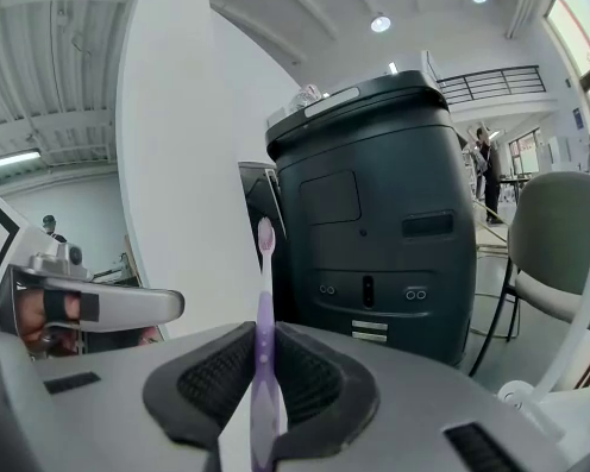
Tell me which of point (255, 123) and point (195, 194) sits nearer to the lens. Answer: point (195, 194)
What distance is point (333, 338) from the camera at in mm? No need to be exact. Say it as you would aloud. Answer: eighty-six millimetres
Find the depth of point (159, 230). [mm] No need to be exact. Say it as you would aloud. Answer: two hundred forty-two millimetres
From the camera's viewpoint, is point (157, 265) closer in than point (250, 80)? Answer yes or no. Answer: yes
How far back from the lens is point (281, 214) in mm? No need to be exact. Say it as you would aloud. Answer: nine hundred sixteen millimetres
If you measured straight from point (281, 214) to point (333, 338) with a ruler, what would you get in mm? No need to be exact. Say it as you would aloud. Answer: eight hundred fifty millimetres
